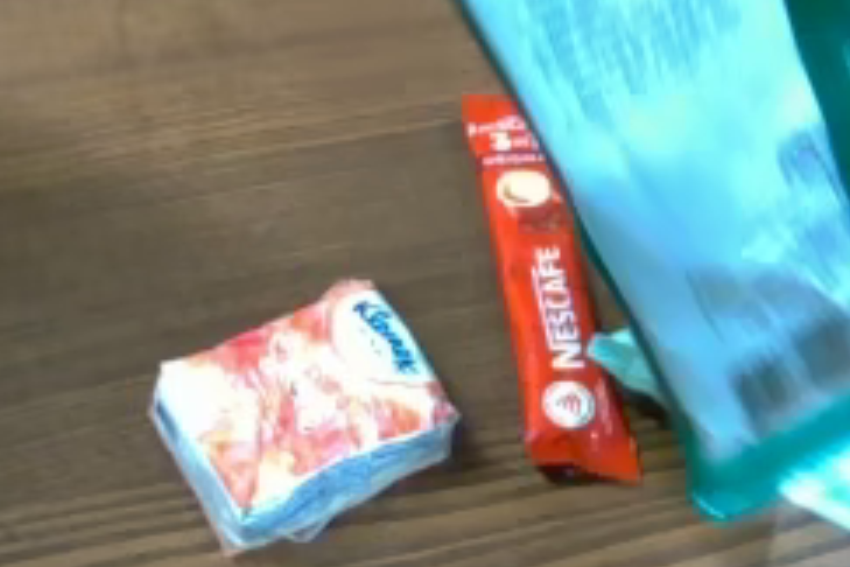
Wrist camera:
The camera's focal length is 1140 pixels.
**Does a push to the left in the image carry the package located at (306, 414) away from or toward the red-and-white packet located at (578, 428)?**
away from

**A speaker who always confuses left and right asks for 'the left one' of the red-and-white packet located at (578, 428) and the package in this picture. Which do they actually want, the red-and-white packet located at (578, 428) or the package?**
the red-and-white packet

